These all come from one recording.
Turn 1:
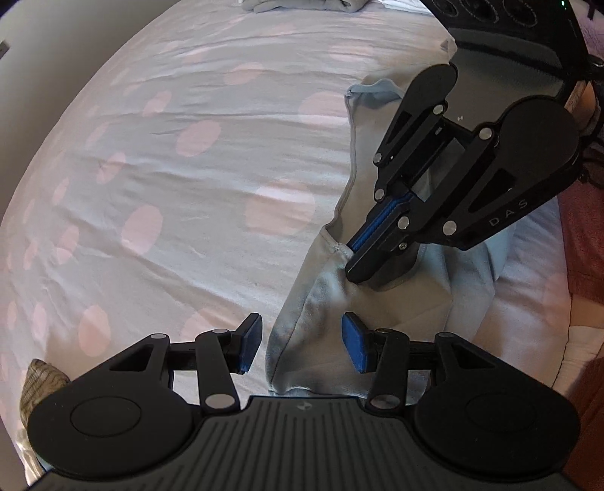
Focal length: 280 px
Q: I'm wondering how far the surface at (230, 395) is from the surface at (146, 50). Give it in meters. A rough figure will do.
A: 0.95m
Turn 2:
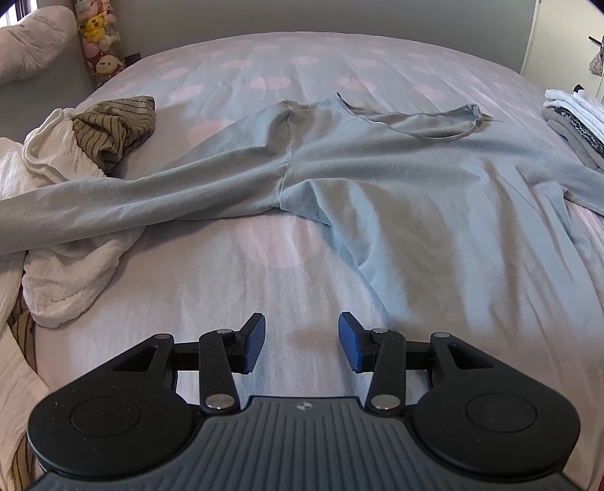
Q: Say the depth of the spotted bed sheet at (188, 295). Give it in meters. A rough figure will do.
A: 0.19m
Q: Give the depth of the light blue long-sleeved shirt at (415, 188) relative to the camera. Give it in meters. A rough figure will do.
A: 0.25m
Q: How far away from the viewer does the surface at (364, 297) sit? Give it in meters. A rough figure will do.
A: 0.19m
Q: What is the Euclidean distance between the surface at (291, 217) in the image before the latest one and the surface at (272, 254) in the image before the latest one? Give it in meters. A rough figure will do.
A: 0.04m
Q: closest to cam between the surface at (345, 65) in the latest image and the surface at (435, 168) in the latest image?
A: the surface at (435, 168) in the latest image
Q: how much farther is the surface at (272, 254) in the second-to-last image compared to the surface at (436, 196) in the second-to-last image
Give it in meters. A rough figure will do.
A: 0.15m
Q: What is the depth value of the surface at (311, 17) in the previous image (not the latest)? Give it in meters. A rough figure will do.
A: 0.43m
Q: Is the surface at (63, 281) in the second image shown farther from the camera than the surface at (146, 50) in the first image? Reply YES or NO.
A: NO
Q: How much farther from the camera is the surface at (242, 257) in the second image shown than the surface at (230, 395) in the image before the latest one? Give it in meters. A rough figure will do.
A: 0.15m
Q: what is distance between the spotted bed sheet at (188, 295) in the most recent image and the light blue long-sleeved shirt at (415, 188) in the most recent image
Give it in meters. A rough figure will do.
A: 0.22m
